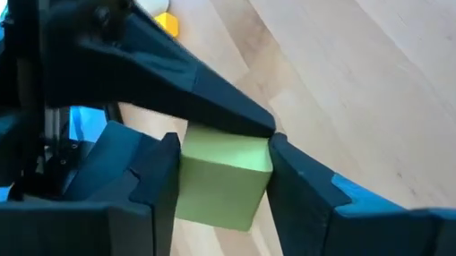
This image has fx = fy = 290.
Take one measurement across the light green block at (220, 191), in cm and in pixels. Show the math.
Real span ≈ 3.4 cm
Edges: (214, 226), (231, 134)
Span in pixels = √((231 - 214)² + (226 - 134)²) = 94 px
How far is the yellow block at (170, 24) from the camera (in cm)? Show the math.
Real span ≈ 3.8 cm
Edges: (161, 14), (178, 32)
Span in pixels = √((178 - 161)² + (32 - 14)²) = 25 px
Distance = focal length × real span / span in pixels = 290 × 3.8 / 25 = 44.1 cm
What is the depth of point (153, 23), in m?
0.11
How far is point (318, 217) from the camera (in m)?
0.06
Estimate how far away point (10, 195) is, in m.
0.12
